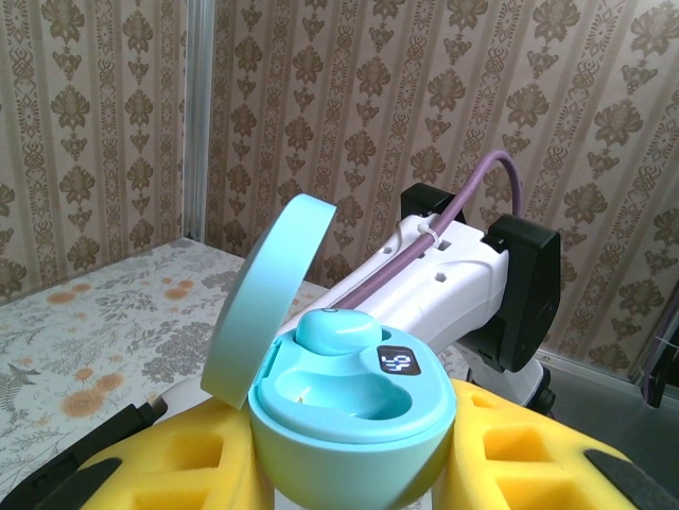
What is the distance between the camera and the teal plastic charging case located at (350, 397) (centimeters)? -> Close to 8.0 cm.
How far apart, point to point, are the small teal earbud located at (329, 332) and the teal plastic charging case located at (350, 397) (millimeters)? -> ~16 mm
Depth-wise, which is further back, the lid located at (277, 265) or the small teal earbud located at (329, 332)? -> The small teal earbud lies farther out.
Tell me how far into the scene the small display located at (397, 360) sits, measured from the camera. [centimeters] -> Depth: 8.8 cm.
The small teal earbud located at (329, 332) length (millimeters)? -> 20 mm, roughly.
